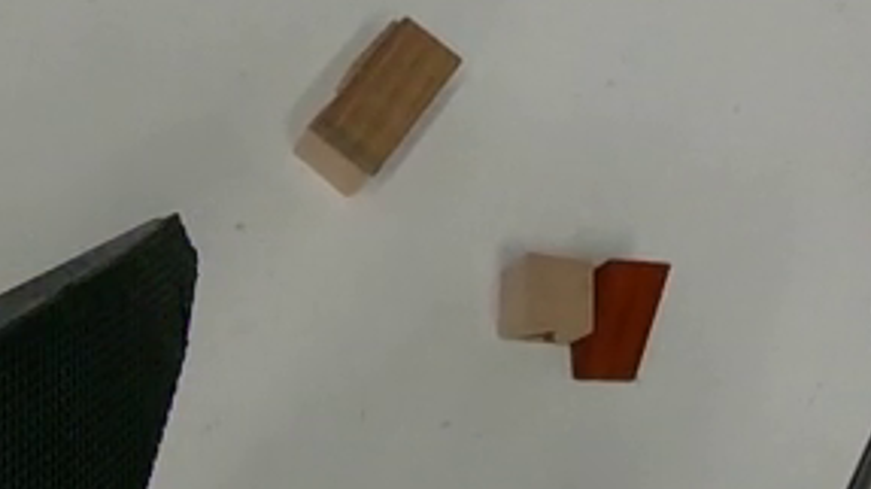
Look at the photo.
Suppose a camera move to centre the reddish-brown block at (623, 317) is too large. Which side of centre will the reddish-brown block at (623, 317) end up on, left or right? Left.
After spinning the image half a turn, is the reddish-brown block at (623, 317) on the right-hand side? No.
